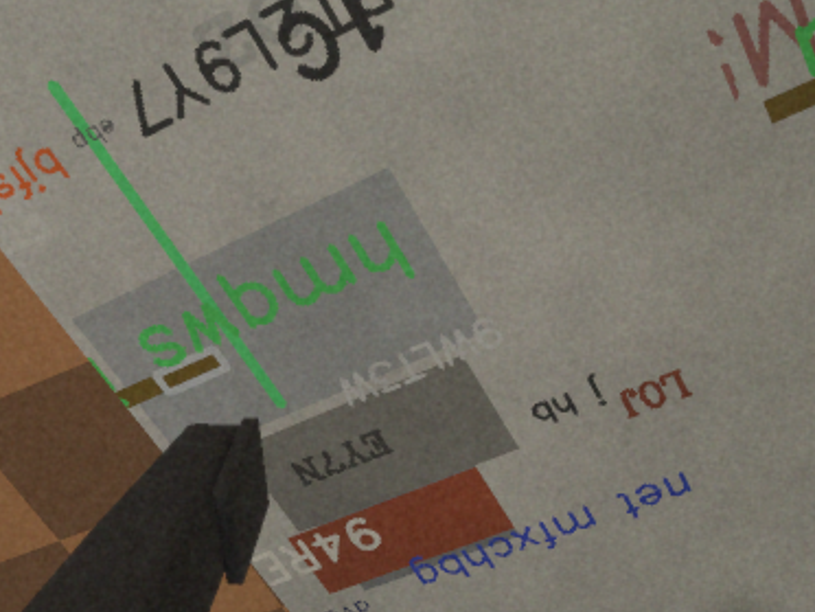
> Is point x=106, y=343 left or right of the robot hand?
left
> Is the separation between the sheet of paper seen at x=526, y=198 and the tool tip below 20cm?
yes
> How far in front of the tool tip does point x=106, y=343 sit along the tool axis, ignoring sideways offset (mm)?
71mm
